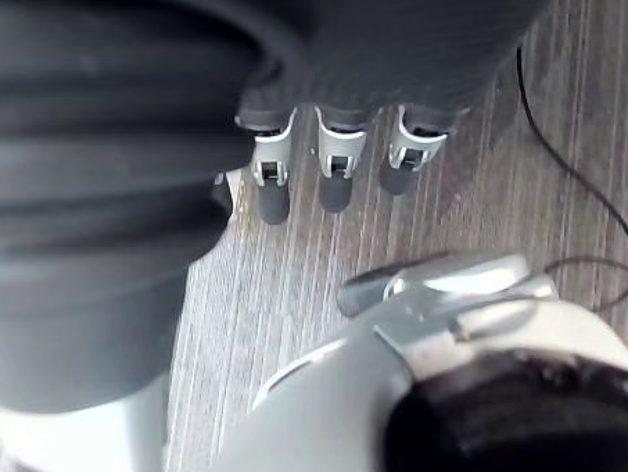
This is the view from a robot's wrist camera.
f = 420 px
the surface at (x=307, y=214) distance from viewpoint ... 21 inches
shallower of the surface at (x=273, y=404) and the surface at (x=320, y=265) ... The surface at (x=273, y=404)
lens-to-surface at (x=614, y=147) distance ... 22 inches
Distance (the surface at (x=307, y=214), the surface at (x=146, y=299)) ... 19 inches
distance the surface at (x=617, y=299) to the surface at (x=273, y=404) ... 23 inches
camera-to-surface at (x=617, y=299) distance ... 22 inches
